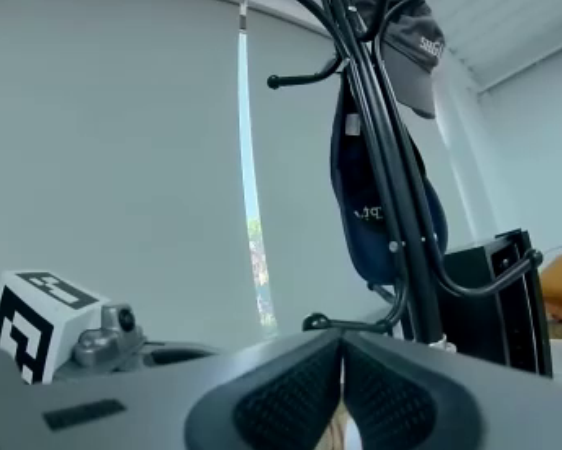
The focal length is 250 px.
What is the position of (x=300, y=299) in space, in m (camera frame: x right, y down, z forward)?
(0.065, 0.274, 0.901)

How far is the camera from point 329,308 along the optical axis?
930mm

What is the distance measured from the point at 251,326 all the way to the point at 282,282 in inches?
7.27

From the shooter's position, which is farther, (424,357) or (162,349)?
(162,349)

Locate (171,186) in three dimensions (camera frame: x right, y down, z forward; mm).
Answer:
(-368, -123, 833)

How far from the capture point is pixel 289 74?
1135 millimetres

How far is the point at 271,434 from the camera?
0.072 meters

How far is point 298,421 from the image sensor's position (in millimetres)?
82

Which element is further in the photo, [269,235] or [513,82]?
[513,82]

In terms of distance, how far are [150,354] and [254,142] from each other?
0.906 metres

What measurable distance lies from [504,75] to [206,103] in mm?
2811

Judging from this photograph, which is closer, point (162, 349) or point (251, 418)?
point (251, 418)

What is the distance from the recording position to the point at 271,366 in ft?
0.268

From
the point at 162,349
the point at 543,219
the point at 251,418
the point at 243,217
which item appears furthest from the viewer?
the point at 543,219

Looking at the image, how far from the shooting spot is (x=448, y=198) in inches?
57.39

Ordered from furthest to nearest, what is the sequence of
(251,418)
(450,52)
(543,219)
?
(450,52) → (543,219) → (251,418)

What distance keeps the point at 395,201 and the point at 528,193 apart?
8.242 ft

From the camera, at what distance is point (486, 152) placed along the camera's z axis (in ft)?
5.077

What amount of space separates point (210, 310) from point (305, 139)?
0.786 meters

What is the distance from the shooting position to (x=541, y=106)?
1.343 metres

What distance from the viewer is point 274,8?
114.3 centimetres

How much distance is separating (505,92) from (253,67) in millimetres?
2577

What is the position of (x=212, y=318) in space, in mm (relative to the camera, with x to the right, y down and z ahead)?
(-224, 293, 783)
